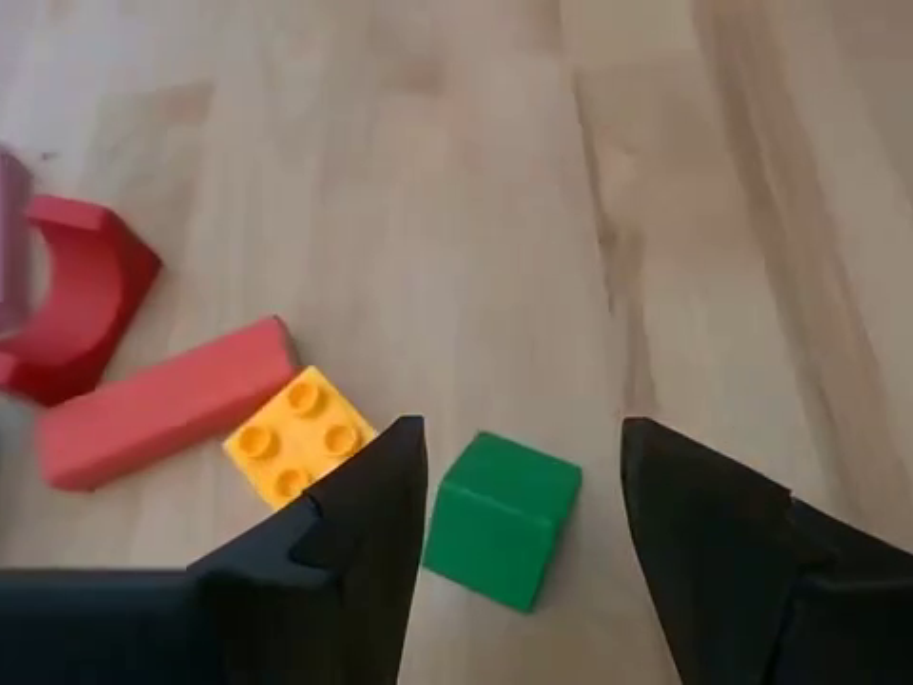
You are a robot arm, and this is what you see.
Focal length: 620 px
[request] How wide is the small green block at (508,488), for grasping purposes, in inches? Format: JSON
[reply] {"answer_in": 1.2}
[request] At what distance from the camera does the yellow block at (305,430) appear, in inches? Format: JSON
[reply] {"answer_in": 6.4}
